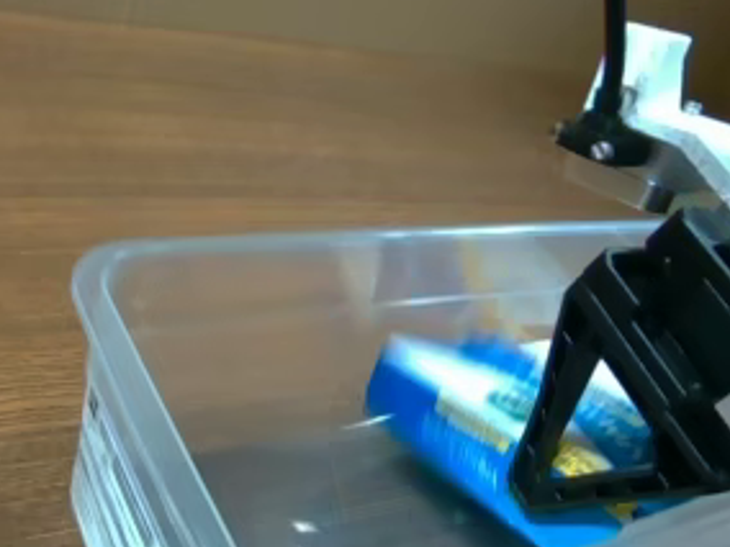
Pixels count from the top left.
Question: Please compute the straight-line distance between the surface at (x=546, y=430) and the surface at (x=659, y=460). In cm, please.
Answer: 4.1 cm

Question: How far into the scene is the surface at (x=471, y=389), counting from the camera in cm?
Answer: 32.2 cm

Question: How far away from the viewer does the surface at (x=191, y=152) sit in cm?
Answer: 50.4 cm

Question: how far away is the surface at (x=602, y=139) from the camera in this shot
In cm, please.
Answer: 27.6 cm

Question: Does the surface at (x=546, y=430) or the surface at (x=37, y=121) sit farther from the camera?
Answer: The surface at (x=37, y=121)

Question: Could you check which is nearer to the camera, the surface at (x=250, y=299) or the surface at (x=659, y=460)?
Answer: The surface at (x=659, y=460)

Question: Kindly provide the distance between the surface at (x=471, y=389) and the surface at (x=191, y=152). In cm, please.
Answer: 26.1 cm

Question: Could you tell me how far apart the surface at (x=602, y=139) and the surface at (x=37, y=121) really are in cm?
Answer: 33.1 cm

